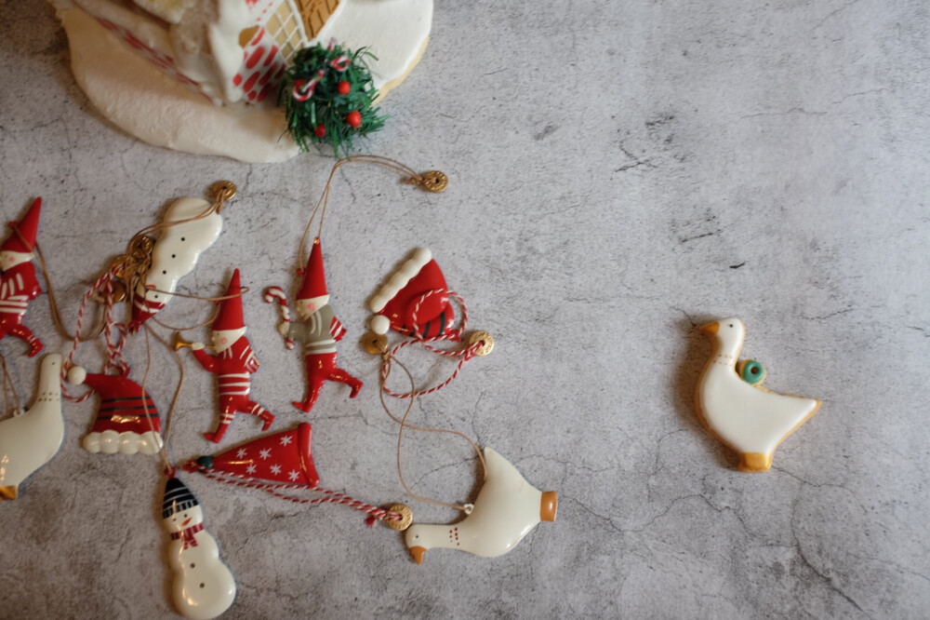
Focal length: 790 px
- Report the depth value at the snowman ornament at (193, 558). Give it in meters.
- 0.40 m.
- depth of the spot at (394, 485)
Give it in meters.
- 0.41 m.
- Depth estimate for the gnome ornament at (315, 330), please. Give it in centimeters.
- 41 cm.
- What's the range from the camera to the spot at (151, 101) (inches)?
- 16 in.
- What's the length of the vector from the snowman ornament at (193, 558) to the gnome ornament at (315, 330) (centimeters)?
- 13 cm.
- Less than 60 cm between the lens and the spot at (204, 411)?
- Yes.
